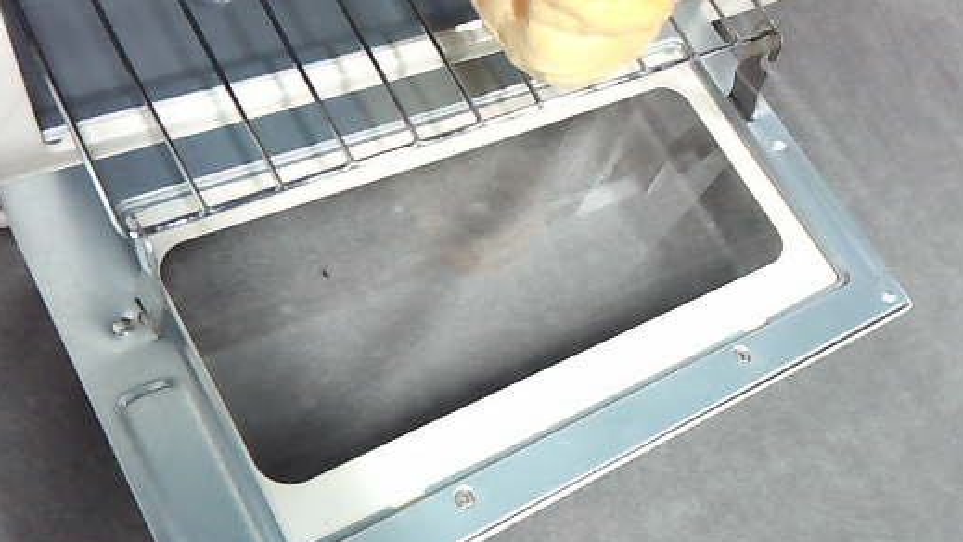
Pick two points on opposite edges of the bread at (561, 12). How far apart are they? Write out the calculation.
Actual size ≈ 5.9 cm
Edges: (479, 12), (668, 12)
Apparent size = 668 - 479 = 189 px
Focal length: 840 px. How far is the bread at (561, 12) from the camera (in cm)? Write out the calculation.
Distance from the camera = focal length × actual size / apparent size = 840 × 5.9 / 189 = 26.2 cm
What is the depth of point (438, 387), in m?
0.317
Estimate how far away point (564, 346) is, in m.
0.340
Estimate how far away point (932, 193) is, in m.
0.432
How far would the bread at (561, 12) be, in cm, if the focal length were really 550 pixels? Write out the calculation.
Distance from the camera = focal length × actual size / apparent size = 550 × 5.9 / 189 = 17.2 cm
